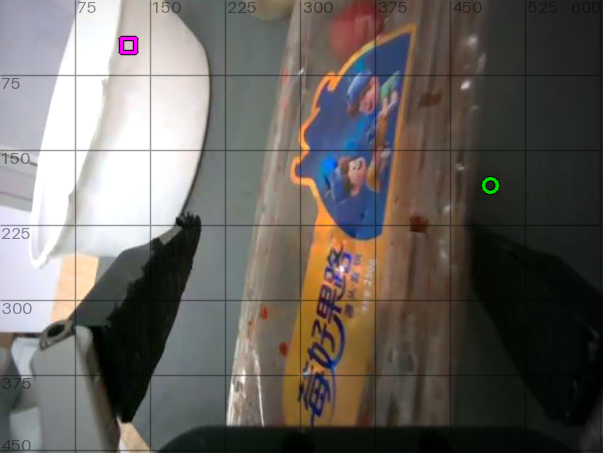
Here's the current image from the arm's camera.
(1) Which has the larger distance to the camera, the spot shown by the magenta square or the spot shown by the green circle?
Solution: spot shown by the magenta square
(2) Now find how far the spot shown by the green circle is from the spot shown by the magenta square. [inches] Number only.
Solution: 9.4
